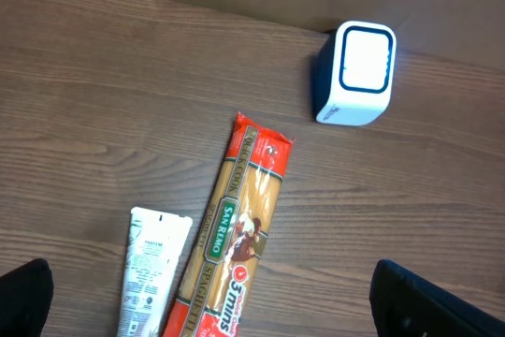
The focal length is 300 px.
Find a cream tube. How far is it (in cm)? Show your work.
Location: (159, 229)
Endpoints: (124, 271), (173, 277)
Apparent size = √((173 − 124)² + (277 − 271)²) = 49 px
Actual size ≈ 5.7 cm
Distance = focal length × actual size ÷ apparent size = 300 × 5.7 ÷ 49 = 34.9 cm
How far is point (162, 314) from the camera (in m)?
0.340
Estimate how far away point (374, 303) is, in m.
0.087
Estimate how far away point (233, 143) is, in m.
0.406
